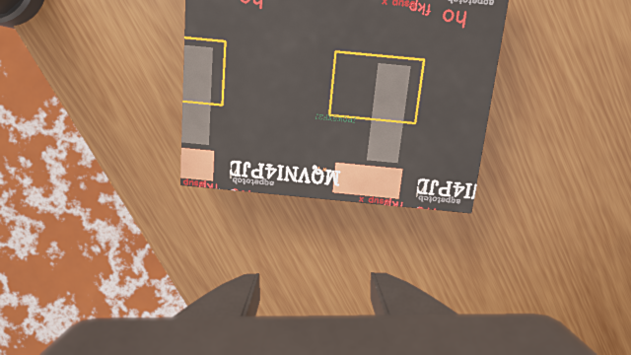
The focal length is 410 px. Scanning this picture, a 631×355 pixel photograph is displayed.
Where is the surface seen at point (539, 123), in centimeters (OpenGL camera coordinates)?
(22.1, 5.3, -40.4)

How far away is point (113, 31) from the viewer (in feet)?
1.31

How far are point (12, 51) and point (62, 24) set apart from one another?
2.587ft

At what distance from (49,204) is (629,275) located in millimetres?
1206

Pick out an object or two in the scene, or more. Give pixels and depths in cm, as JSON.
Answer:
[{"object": "box", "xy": [340, 98], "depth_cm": 33.8}]

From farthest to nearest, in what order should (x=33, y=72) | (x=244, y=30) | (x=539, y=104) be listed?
1. (x=33, y=72)
2. (x=539, y=104)
3. (x=244, y=30)

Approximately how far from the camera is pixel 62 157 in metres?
1.04

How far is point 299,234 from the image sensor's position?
0.43 metres

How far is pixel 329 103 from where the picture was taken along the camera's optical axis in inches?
13.34

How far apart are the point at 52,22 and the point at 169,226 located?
0.23 meters

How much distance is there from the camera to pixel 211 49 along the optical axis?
1.094ft

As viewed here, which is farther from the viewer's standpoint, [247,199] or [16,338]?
[16,338]

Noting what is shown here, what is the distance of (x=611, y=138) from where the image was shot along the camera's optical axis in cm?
40.4

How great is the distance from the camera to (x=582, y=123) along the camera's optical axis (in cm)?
40.2

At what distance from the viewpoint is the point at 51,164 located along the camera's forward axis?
1048 mm

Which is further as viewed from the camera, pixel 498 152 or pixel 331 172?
pixel 498 152

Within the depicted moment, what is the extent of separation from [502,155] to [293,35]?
23.9cm

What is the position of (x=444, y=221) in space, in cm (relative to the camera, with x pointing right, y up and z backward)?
(13.4, -4.6, -42.6)
